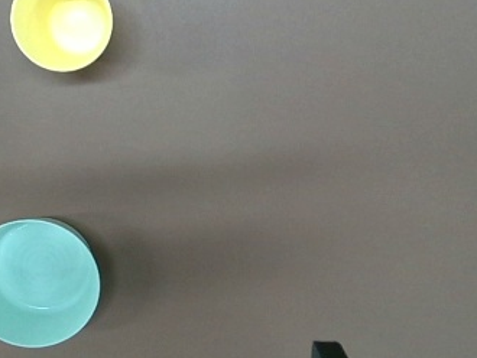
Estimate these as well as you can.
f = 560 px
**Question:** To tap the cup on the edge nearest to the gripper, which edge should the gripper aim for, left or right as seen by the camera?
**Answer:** right

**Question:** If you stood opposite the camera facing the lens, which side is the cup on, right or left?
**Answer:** right

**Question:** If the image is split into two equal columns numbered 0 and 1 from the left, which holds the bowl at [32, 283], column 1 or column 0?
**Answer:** column 0

